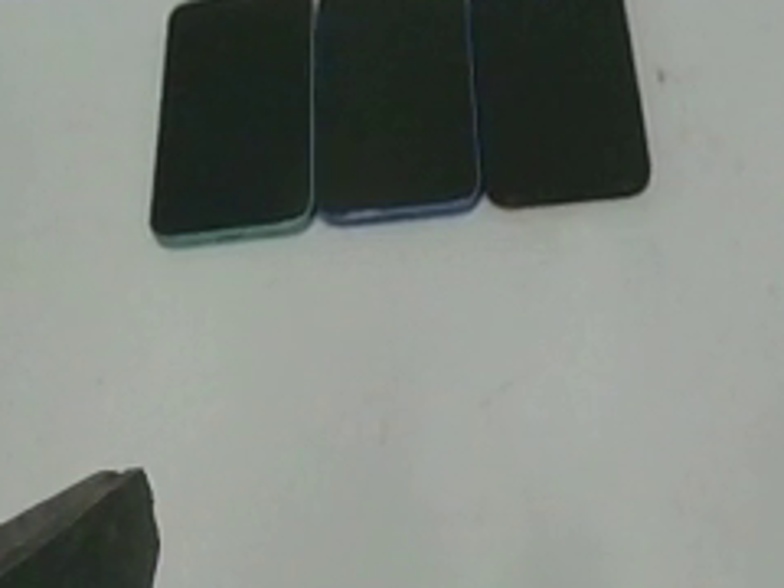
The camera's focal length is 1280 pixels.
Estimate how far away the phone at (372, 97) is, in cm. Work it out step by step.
Real span ≈ 7.0 cm
Opposite edges: (317, 102), (473, 90)
Span in pixels = √((473 - 317)² + (102 - 90)²) = 156 px
Depth = focal length · real span / span in pixels = 1280 · 7.0 / 156 = 57.4 cm
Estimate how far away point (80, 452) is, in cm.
48.7
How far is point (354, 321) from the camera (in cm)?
51.0
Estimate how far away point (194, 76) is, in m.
0.58
